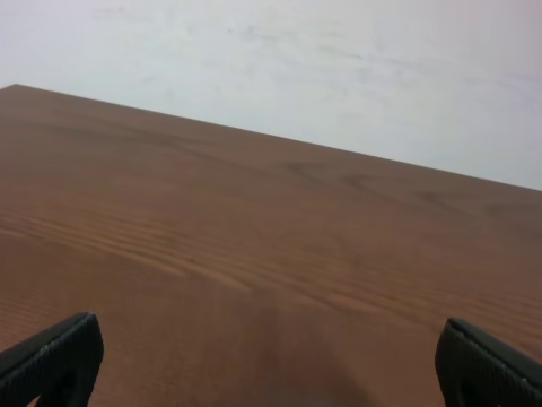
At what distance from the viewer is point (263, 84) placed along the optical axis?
23.74 inches

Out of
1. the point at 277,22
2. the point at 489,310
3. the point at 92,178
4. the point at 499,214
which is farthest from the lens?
the point at 277,22

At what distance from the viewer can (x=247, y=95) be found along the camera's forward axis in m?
0.62

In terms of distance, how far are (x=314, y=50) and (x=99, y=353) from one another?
557 millimetres

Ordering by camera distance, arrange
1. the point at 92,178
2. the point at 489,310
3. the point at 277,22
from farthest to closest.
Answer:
the point at 277,22 > the point at 92,178 > the point at 489,310

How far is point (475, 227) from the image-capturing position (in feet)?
1.55

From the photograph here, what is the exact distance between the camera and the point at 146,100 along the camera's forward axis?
25.45 inches

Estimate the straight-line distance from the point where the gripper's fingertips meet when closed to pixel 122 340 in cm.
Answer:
21.5

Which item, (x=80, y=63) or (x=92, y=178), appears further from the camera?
(x=80, y=63)

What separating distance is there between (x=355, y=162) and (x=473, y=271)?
24.9 cm

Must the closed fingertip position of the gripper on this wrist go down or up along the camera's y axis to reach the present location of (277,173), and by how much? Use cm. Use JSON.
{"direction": "up", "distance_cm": 7.6}

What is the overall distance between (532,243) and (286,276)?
0.34 m

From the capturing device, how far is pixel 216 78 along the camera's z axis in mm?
611

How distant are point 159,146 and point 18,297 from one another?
295 mm

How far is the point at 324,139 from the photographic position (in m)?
0.63

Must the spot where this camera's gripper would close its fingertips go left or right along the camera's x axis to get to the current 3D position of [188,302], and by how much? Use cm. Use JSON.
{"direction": "left", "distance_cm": 6.8}

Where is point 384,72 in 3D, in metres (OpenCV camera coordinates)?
(0.175, -0.201, 0.566)

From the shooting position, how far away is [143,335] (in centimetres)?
27.5

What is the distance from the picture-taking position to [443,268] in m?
0.40

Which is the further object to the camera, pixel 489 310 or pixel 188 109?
pixel 188 109

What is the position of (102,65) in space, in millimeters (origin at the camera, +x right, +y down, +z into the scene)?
(-293, -240, 629)

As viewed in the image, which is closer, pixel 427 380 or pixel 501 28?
pixel 427 380

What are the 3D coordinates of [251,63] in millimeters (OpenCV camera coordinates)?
(-32, -225, 591)

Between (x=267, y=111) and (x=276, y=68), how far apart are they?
7.2cm

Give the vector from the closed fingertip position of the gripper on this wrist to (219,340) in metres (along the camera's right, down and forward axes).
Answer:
(-0.038, 0.072, 0.186)

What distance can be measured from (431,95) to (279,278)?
407 millimetres

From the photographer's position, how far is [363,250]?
1.313ft
